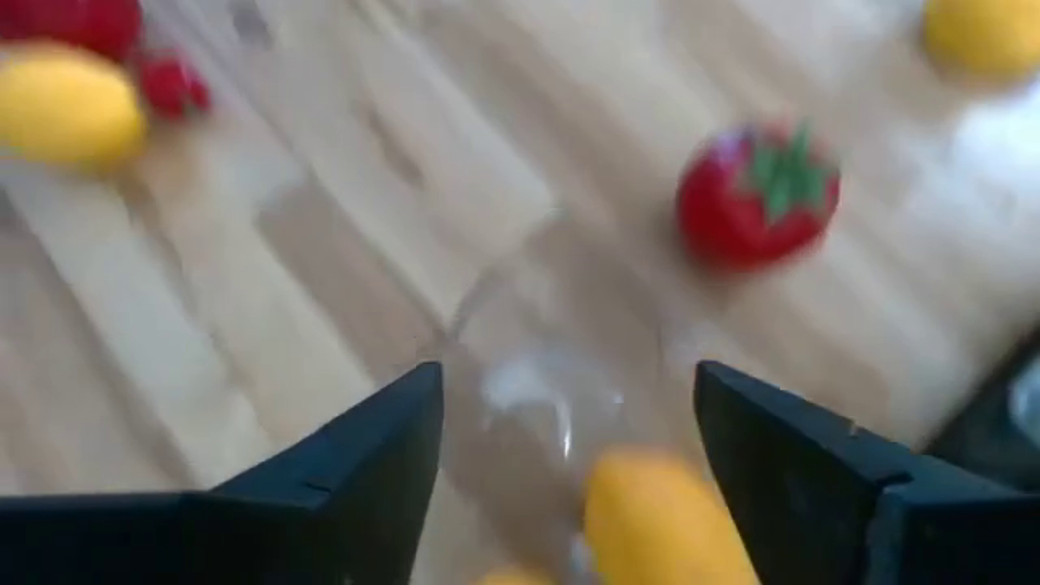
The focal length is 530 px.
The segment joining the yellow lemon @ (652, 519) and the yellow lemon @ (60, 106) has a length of 316 mm.
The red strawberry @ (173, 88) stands 25 mm high.
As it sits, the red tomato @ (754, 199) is 59 mm tall.
